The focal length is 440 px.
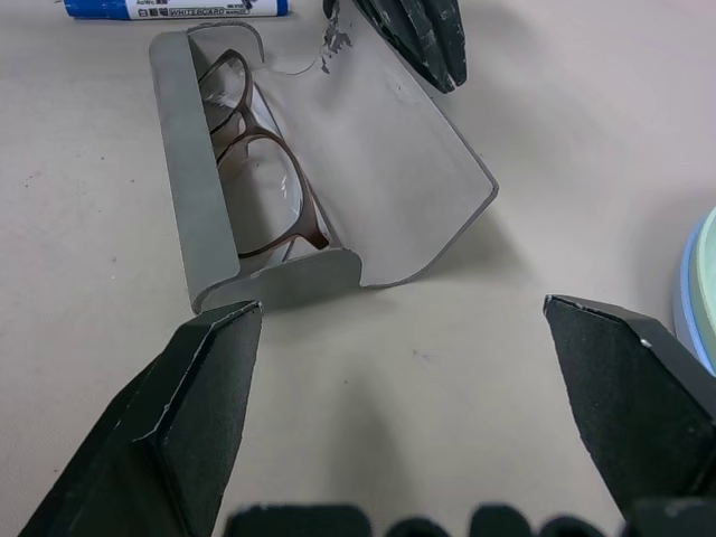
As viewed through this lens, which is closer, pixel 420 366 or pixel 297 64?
pixel 420 366

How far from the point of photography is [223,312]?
91 millimetres

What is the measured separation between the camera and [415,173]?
183 millimetres

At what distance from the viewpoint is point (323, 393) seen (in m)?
0.147

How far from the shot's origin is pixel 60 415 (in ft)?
0.436

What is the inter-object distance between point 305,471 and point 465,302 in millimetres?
87

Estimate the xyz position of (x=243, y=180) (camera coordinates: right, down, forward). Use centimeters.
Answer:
(-4.8, -3.9, 19.4)

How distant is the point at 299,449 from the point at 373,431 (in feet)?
0.080

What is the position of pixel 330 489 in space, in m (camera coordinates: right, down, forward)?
(-0.006, 0.065, 0.130)

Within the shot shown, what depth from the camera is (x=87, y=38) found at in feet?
0.804

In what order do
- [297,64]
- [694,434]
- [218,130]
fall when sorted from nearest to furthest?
[694,434] < [218,130] < [297,64]

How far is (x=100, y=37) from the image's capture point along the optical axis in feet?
0.810

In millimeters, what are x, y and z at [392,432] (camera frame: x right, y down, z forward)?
(13, 53, 143)

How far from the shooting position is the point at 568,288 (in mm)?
187

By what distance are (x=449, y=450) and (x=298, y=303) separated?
72 millimetres

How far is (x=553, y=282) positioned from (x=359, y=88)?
0.411 ft

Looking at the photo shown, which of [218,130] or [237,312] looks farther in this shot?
[218,130]

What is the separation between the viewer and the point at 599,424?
8.1 cm

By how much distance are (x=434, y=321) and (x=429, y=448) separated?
0.154ft

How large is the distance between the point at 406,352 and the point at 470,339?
2.6 cm

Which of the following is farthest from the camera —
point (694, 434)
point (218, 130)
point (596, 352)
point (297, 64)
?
point (297, 64)

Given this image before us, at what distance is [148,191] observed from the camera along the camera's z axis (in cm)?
18.5

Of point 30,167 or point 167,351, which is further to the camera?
point 30,167
